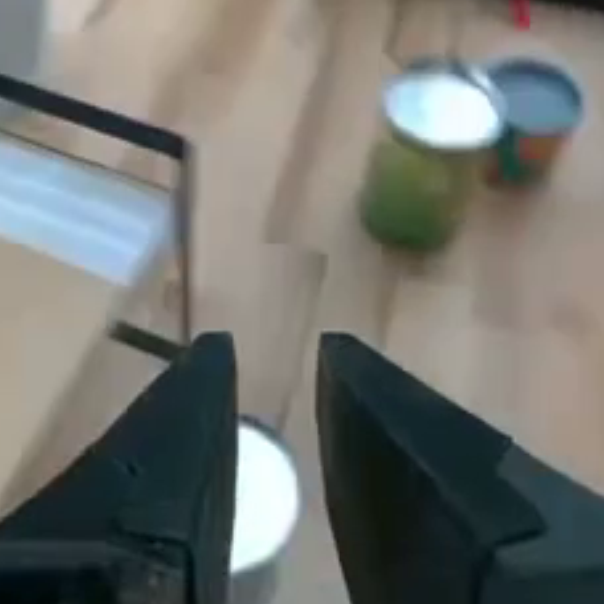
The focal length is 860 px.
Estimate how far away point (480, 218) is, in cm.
53.8
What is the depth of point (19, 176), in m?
0.366
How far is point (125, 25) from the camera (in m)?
0.641
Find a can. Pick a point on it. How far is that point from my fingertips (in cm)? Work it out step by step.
Where the fingertips would meet: pixel (278, 370), depth ≈ 11.0 cm
Can: pixel (430, 157), depth ≈ 45.7 cm
Forward = object depth − fingertip depth = 45.7 − 11.0 = 34.7 cm
Right of the fingertips ≈ 11.3 cm
Down from the fingertips ≈ -5.2 cm
Distance = √(forward² + right² + down²) = √(34.7² + 11.3² + (-5.2)²) = 36.9 cm
